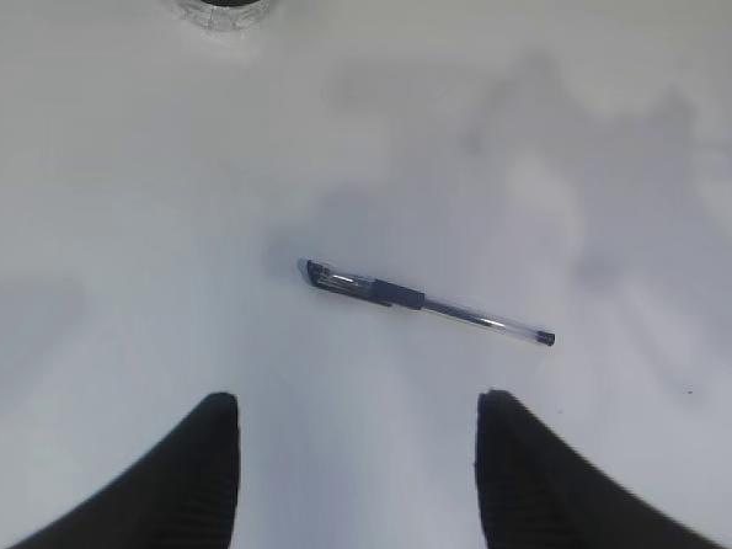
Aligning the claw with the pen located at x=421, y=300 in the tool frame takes 1.4 inches right and 2.4 inches down.
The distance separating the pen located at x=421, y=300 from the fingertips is 8.6 inches.
